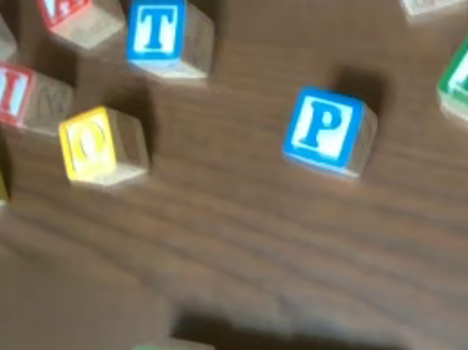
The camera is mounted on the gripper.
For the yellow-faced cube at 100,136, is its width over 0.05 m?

no

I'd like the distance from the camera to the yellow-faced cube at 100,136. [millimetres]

The depth is 287 mm.

